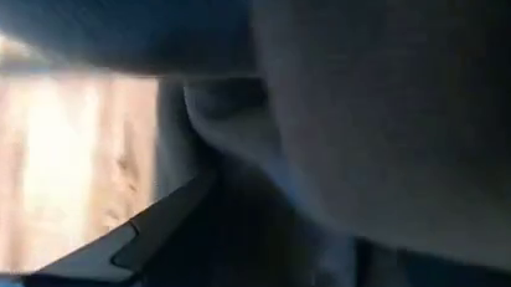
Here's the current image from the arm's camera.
To point right at the garment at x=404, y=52, I need to shift 0.6 cm to the right and 4.8 cm up.
